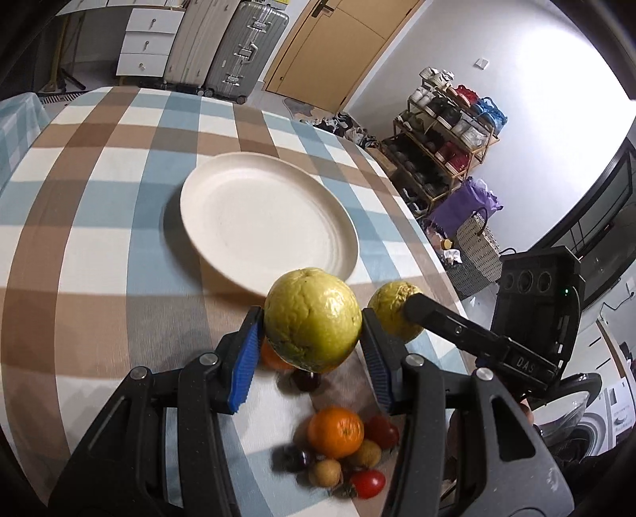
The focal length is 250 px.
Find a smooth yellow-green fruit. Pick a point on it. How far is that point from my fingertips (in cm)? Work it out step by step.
Where the fingertips would meet: at (311, 312), depth ≈ 13.1 cm
Smooth yellow-green fruit: at (312, 311), depth ≈ 9.6 cm
Ahead = object depth − fingertip depth = 9.6 − 13.1 = -3.5 cm
Right of the fingertips ≈ 0.1 cm
Down from the fingertips ≈ -1.0 cm
Distance = √(ahead² + right² + down²) = √((-3.5)² + 0.1² + (-1.0)²) = 3.6 cm
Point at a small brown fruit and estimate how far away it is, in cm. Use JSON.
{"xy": [372, 455], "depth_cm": 13.5}
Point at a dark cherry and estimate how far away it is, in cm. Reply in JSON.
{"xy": [308, 381], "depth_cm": 16.4}
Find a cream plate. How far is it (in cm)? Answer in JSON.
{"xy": [257, 216], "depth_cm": 26.0}
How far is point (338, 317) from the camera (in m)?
0.098
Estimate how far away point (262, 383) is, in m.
0.164
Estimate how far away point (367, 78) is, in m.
2.098
